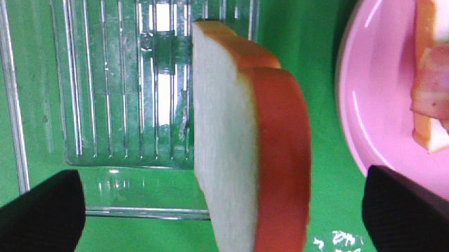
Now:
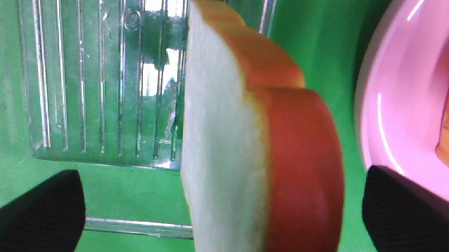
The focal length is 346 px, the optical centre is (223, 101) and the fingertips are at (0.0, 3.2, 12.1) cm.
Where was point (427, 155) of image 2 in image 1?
[406, 140]
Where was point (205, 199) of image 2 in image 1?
[216, 175]
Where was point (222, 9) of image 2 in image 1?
[218, 26]
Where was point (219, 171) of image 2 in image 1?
[225, 142]
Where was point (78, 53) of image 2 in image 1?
[104, 72]
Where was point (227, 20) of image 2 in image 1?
[223, 33]
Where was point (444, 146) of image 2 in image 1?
[418, 130]
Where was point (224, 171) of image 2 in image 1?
[229, 139]
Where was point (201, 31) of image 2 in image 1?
[203, 43]
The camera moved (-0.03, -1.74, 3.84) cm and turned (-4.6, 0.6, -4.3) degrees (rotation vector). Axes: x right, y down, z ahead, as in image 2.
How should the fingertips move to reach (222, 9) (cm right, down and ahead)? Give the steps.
Same point in image 1: (218, 26)
Lens distortion: small
With the camera's turn undone = (218, 26) rotated by (4.6, -0.6, 4.3) degrees = (221, -4)
Disparity in y = -4 - 9 = -13 px
Pixels from centre = -4 - 101 = -105 px
Depth = (focal length * move down - pixels from centre * move ahead) / disparity = (346 * (-1.74) - (-105) * 3.84) / (-13) = (-602.04 - (-403.2)) / (-13) = -198.84 / (-13) = 15.3 cm
Right of the camera = (x - centre x) * depth / focal length = (222 - 223) * 15.3 / 346 = 0.0 cm
Down from the camera = (y - centre y) * depth / focal length = (9 - 101) * 15.3 / 346 = -4.1 cm
Offset = (right, down, depth) - fingertips = (0.0, -4.1, 15.3) - (0.0, 3.2, 12.1) = (0.0, -7.3, 3.2) cm
Between the fingers? no
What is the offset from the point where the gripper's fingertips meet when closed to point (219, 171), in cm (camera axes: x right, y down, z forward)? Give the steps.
Same point in image 1: (225, 142)
Lens distortion: small
With the camera's turn undone = (225, 142) rotated by (4.6, -0.6, 4.3) degrees = (219, 114)
Disparity in y = 114 - 171 = -57 px
Pixels from centre = 114 - 101 = 13 px
Depth = (focal length * move down - pixels from centre * move ahead) / disparity = (346 * (-1.74) - 13 * 3.84) / (-57) = (-602.04 - 49.92) / (-57) = -651.96 / (-57) = 11.4 cm
Right of the camera = (x - centre x) * depth / focal length = (219 - 223) * 11.4 / 346 = -0.1 cm
Down from the camera = (y - centre y) * depth / focal length = (171 - 101) * 11.4 / 346 = 2.3 cm
Offset = (right, down, depth) - fingertips = (-0.1, 2.3, 11.4) - (0.0, 3.2, 12.1) = (-0.1, -0.9, -0.7) cm
Between the fingers? maybe
